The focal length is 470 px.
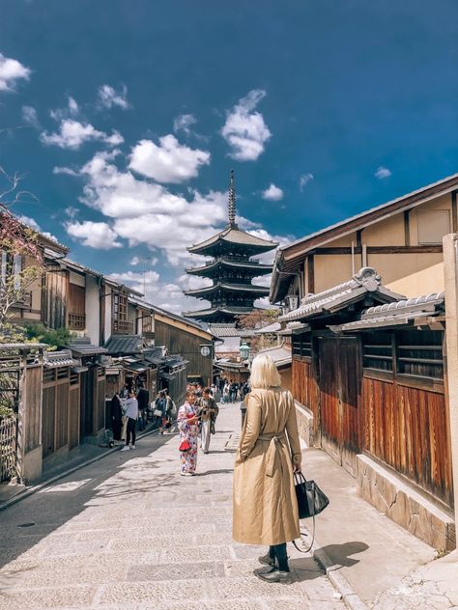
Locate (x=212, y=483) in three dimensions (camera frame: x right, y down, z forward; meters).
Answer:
(-0.32, 3.38, 8.91)

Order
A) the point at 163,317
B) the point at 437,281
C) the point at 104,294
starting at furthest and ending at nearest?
the point at 163,317
the point at 104,294
the point at 437,281

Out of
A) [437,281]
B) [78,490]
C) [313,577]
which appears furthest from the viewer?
[437,281]

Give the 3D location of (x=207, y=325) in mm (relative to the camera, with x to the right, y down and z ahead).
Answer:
(-2378, 2272, 51469)

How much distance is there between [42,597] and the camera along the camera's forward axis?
4352 mm

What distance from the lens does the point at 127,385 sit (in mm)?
18078

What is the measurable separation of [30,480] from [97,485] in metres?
1.41

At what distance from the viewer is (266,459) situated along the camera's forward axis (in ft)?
15.1

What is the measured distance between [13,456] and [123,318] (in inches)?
570

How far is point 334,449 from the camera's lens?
10078 millimetres

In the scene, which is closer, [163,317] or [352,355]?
[352,355]

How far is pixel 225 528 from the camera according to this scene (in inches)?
243

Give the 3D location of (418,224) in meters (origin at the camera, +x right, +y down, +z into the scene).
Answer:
(5.75, -2.44, 14.26)

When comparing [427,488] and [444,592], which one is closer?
[444,592]

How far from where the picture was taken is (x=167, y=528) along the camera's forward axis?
6191 millimetres

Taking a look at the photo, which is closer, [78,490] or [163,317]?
[78,490]

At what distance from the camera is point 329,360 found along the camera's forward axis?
1048 centimetres

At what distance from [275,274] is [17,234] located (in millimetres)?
8926

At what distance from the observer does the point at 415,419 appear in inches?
225

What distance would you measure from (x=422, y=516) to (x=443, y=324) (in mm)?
2244

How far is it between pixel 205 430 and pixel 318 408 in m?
3.08

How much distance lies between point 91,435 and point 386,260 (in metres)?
11.1

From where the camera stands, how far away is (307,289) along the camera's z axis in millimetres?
14320
